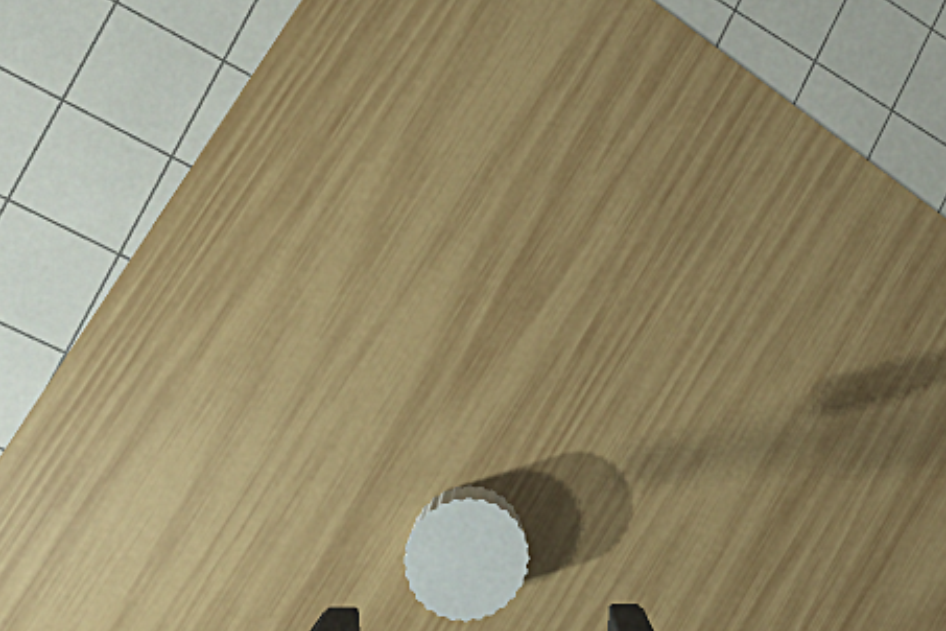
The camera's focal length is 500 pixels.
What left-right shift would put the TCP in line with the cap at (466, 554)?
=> 0.5 inches to the left.
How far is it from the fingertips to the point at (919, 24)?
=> 13.1 inches.
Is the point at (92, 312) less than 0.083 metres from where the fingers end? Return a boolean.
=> False
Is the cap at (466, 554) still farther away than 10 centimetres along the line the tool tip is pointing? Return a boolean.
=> False
